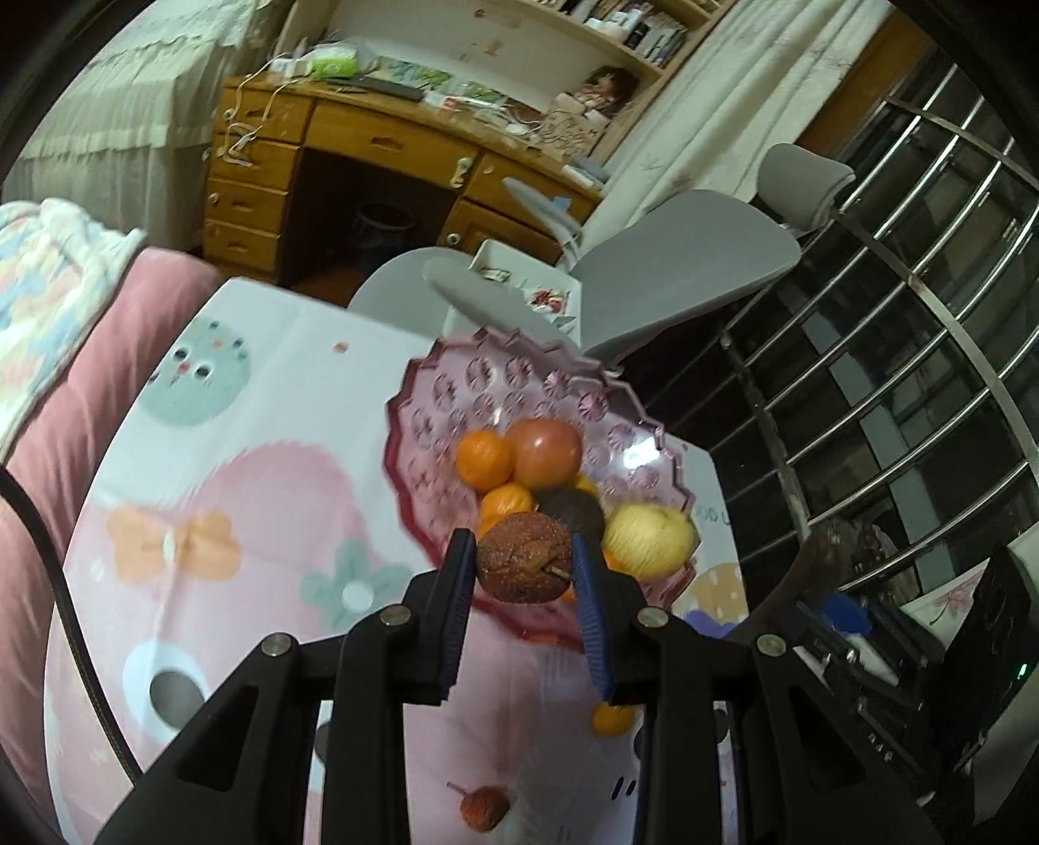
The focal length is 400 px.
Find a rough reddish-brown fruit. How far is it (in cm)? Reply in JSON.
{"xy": [525, 558], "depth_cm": 11.0}
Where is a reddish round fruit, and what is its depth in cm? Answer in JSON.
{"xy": [544, 452], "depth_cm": 30.2}
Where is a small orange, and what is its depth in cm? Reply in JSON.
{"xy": [612, 719], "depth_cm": 23.4}
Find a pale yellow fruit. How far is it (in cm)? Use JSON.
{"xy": [650, 535], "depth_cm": 25.5}
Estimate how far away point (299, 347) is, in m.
0.311
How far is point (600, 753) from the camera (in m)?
0.234
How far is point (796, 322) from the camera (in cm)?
58.0
